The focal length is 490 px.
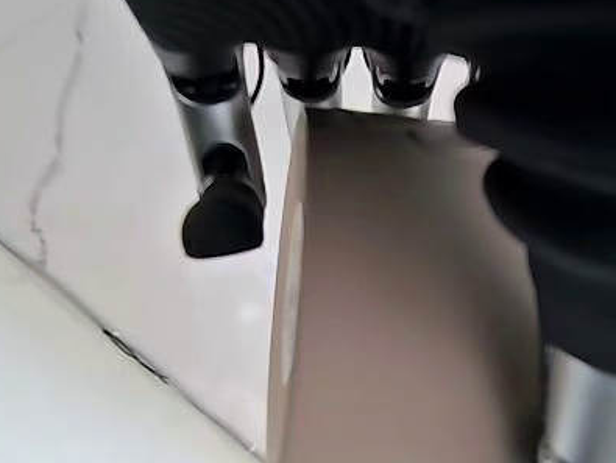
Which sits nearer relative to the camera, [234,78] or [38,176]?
[234,78]

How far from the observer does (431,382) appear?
82mm

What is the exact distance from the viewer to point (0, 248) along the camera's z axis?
1.991 ft

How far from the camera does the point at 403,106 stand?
0.464 ft

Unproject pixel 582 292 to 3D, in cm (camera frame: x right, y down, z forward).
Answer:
(3.5, 0.8, 5.8)

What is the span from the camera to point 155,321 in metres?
0.708

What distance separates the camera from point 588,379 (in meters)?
0.064

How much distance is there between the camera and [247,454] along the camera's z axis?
0.690m

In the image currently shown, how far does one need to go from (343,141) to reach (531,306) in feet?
0.164

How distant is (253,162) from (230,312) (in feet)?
2.004

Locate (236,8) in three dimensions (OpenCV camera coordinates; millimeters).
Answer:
(-10, -31, 76)

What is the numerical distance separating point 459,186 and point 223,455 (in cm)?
66.0

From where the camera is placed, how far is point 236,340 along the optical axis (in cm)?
72.9

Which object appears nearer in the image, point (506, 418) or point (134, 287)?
point (506, 418)

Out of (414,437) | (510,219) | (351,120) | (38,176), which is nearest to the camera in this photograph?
(510,219)

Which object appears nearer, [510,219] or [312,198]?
[510,219]

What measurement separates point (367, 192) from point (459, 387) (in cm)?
4.0

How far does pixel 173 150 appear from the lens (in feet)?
2.427

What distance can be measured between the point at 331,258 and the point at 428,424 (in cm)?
3.5

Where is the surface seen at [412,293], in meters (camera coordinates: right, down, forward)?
(0.018, 0.011, 0.085)

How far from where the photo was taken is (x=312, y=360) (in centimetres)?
8.3

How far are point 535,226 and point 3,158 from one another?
757 mm

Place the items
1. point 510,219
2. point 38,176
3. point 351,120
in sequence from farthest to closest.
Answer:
1. point 38,176
2. point 351,120
3. point 510,219
